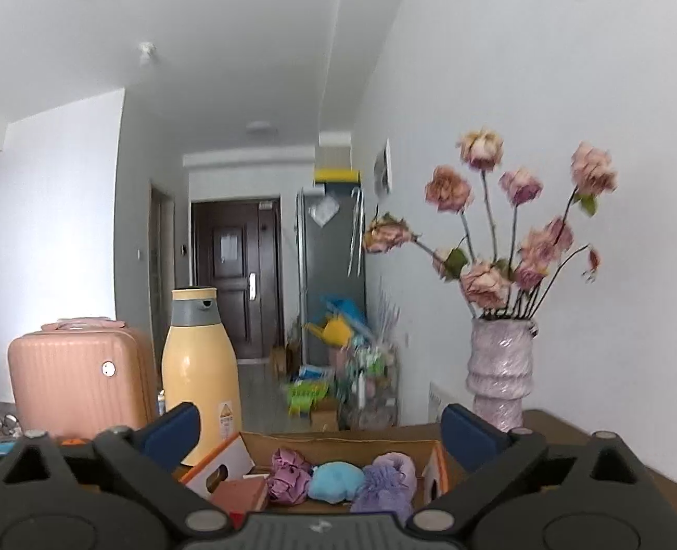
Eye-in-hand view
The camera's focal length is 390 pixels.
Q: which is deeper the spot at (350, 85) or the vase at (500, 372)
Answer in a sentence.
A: When the spot at (350, 85) and the vase at (500, 372) are compared by camera distance, the farther is the spot at (350, 85).
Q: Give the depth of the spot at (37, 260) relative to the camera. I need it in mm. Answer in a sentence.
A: The range from the camera to the spot at (37, 260) is 2472mm.
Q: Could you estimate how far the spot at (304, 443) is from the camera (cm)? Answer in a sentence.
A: In this image, the depth of the spot at (304, 443) is roughly 57.1cm.
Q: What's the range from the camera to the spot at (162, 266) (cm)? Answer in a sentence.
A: The spot at (162, 266) appears at a camera distance of 407.4cm.
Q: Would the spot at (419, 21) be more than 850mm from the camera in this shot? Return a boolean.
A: True
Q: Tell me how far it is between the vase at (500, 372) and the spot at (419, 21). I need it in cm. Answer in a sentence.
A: The 3D distance between the vase at (500, 372) and the spot at (419, 21) comes to 167.0cm.
